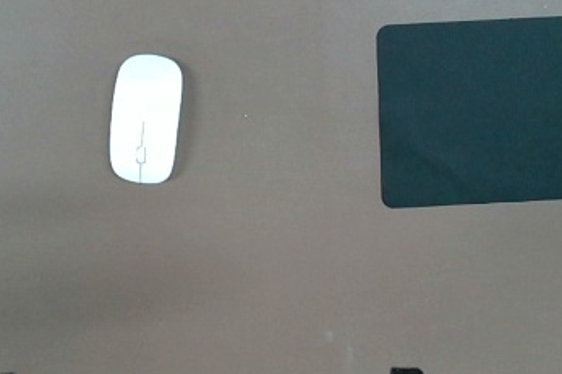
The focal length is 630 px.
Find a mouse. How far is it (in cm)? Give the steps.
Pixel: (146, 119)
Edge pixels: (138, 183), (152, 55)
Size in pixels = √((152 - 138)² + (183 - 55)²) = 129 px
Real size ≈ 11.5 cm
Depth = focal length · real size / size in pixels = 630 · 11.5 / 129 = 56.2 cm
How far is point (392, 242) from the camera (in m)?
0.571
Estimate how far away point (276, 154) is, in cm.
56.1
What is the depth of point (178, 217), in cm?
57.0
